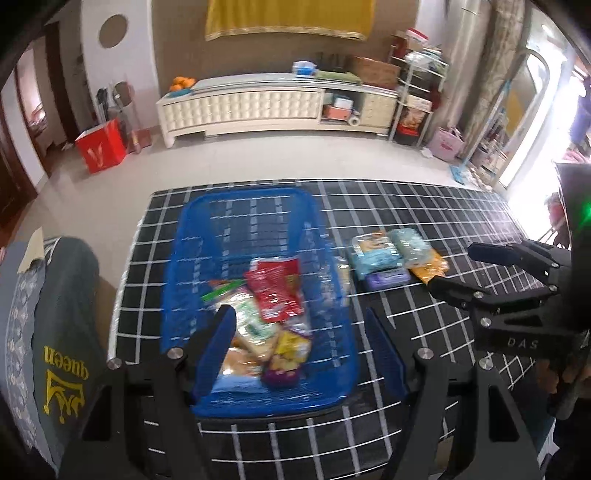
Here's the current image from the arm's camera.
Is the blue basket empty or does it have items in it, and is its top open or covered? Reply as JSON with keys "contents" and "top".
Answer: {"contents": "has items", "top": "open"}
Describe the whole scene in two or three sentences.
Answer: A blue plastic basket holding colorful snack packets sits on a black surface with a white grid, with a few more packets lying to its right. Black robot grippers reach in from the bottom and the right side. Behind it is a room with a pale floor, a long low white cabinet, a wire shelf rack and a yellow cloth hanging above.
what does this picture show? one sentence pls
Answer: Robot grippers working around a blue basket of packaged snacks on a black gridded tabletop in a furnished room.
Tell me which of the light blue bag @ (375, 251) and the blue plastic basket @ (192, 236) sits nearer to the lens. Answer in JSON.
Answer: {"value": "blue plastic basket"}
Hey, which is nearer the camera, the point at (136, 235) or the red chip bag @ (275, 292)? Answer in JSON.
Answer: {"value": "red chip bag @ (275, 292)"}
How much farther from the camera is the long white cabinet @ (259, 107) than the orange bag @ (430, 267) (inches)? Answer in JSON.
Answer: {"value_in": 34.9}
